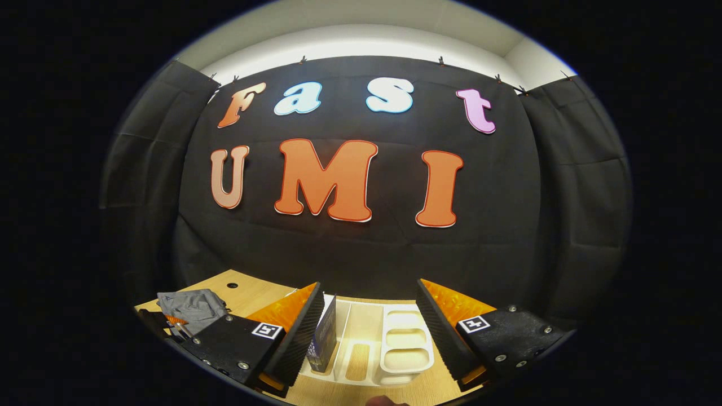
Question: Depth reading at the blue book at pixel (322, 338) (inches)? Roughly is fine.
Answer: 10

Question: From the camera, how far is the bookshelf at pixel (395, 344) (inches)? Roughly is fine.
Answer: 11

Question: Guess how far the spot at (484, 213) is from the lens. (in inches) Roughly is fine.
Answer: 22

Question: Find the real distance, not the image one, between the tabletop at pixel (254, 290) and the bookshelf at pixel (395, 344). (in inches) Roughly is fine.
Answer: 24

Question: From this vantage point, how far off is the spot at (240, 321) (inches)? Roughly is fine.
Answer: 3

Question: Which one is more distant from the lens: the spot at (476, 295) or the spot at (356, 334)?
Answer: spot at (476, 295)

